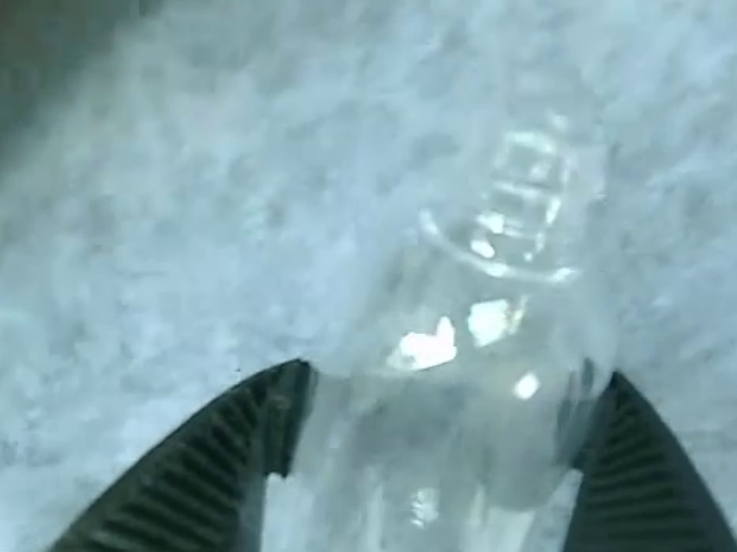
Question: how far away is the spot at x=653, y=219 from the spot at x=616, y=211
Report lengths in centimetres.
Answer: 0.7

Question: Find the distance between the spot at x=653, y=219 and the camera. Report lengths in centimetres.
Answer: 11.4

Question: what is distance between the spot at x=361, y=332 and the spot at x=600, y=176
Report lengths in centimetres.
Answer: 4.6

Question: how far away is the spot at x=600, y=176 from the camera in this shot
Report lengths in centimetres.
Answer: 11.0

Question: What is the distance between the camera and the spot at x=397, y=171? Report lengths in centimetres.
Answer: 11.0

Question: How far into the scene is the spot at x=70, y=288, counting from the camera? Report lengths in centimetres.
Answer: 12.0

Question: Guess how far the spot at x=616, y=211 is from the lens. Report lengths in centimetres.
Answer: 11.3

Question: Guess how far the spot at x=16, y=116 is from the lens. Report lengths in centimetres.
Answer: 10.6

